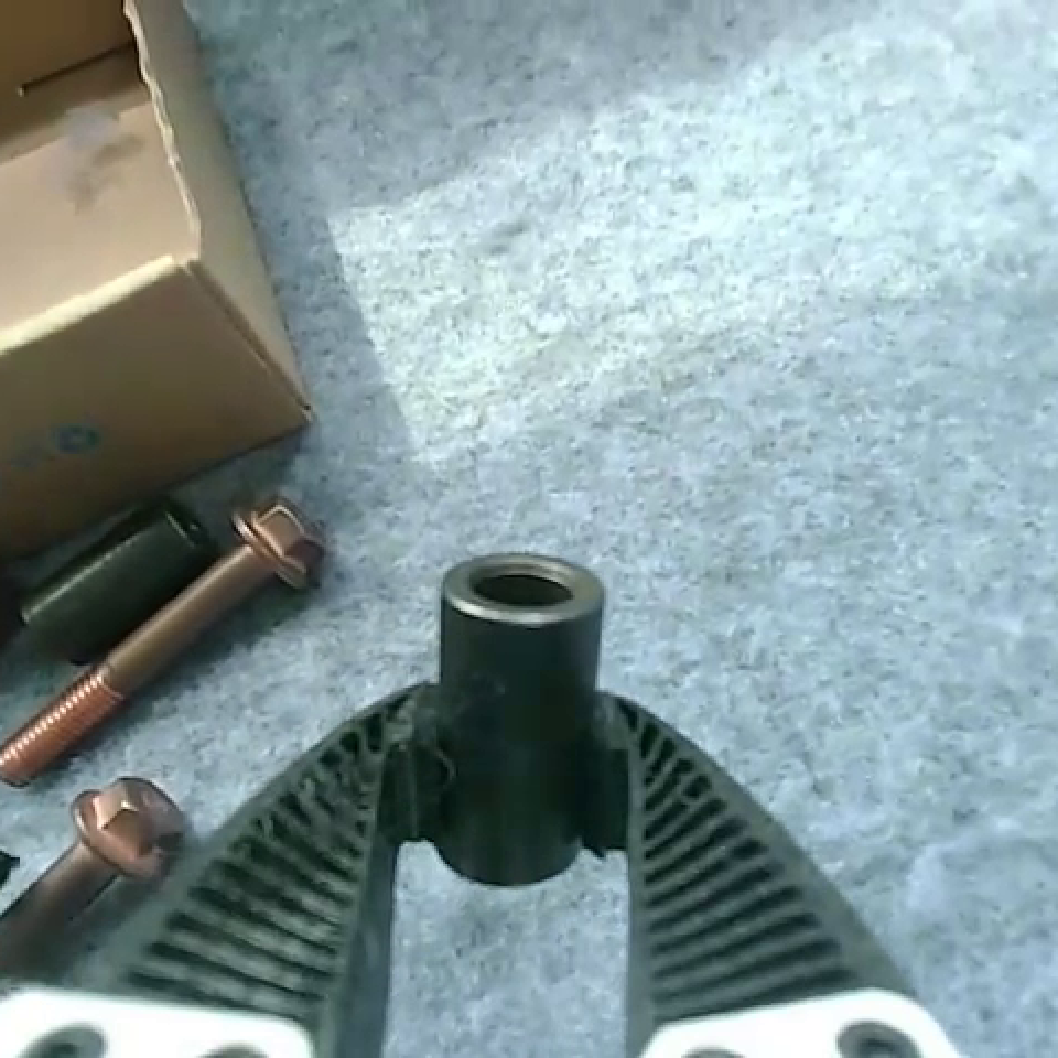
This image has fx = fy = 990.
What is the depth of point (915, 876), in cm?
15.6
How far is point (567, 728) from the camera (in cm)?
10.8
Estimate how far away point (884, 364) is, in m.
0.194
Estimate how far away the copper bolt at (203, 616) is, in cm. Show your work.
Real size ≈ 6.8 cm
Endpoints: (52, 765), (304, 518)
Size in the image = √((304 − 52)² + (765 − 518)²) = 353 px
Distance = focal length × real size / size in the image = 990 × 6.8 / 353 = 19.1 cm
